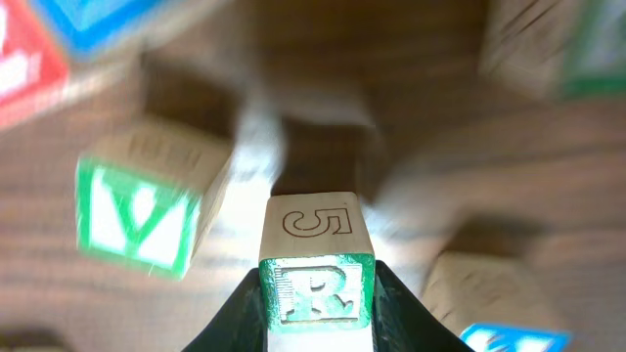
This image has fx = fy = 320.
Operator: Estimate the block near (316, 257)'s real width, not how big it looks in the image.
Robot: The block near (316, 257) is roughly 1.2 inches across.
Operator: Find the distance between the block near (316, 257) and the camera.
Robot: In this image, the depth of the block near (316, 257) is roughly 3.2 inches.
